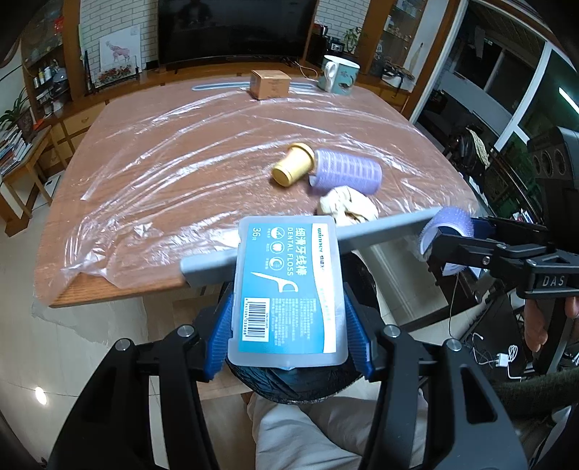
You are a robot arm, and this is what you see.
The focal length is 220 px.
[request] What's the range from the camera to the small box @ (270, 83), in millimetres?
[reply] I'd say 313 millimetres.
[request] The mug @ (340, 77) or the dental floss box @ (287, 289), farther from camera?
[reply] The mug.
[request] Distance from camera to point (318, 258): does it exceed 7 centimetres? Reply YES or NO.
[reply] YES
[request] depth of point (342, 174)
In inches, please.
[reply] Roughly 8.0 inches from the viewpoint.
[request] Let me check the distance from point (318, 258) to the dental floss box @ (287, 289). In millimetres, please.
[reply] My estimate is 22 millimetres.
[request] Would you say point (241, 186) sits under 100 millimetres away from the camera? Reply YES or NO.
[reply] NO
